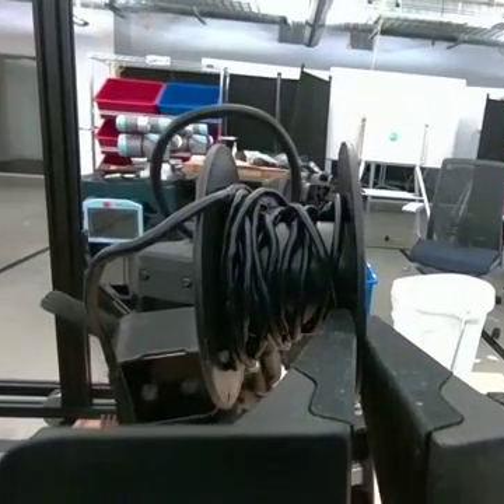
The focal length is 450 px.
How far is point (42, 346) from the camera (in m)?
2.30
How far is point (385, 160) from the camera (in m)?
4.87
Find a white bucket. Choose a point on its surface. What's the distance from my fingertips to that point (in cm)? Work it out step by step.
Where the fingertips would meet: pixel (358, 331), depth ≈ 10.9 cm
White bucket: pixel (444, 303), depth ≈ 179.6 cm
Ahead = object depth − fingertip depth = 179.6 − 10.9 = 168.7 cm
Right of the fingertips ≈ 50.6 cm
Down from the fingertips ≈ 17.6 cm
Distance = √(ahead² + right² + down²) = √(168.7² + 50.6² + 17.6²) = 177.0 cm
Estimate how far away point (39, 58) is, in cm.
55.5
